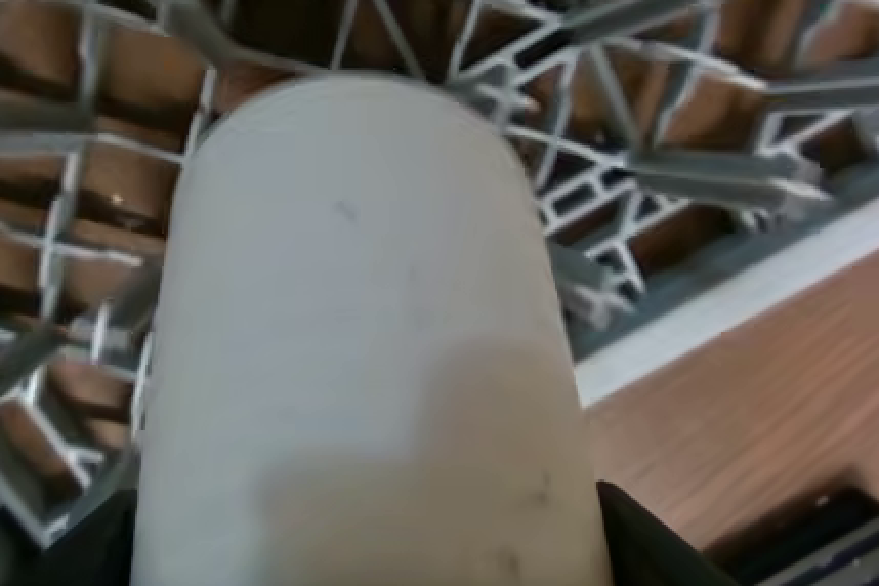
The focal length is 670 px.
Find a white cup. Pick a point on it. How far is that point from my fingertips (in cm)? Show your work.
Where the fingertips would meet: pixel (353, 548), depth: about 9.5 cm
White cup: pixel (361, 351), depth: about 7.7 cm
Ahead = object depth - fingertip depth = 7.7 - 9.5 = -1.8 cm
Right of the fingertips: about 0.1 cm
Down from the fingertips: about -2.9 cm
Straight-line distance = sqrt(ahead^2 + right^2 + down^2) = sqrt((-1.8)^2 + 0.1^2 + (-2.9)^2) = 3.4 cm
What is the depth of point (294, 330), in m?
0.08
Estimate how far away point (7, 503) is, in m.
0.24
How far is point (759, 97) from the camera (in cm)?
22.1
